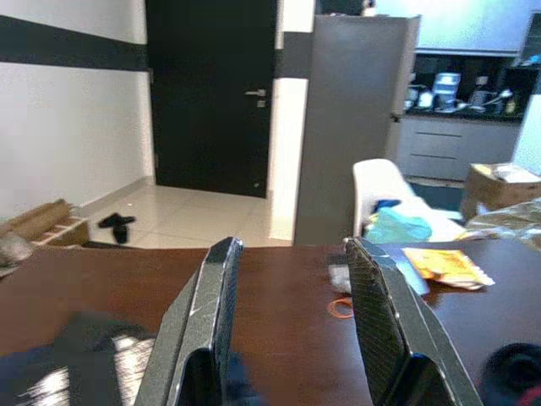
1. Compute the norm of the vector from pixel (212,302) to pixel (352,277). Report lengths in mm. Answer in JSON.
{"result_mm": 51}
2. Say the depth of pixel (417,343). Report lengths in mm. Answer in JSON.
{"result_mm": 69}
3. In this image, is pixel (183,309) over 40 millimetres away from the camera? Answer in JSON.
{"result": true}
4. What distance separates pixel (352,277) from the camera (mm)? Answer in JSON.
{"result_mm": 109}
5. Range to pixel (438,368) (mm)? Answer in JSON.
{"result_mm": 65}
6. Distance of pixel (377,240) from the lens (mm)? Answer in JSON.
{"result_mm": 1073}
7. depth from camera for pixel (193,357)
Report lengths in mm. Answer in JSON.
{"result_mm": 67}
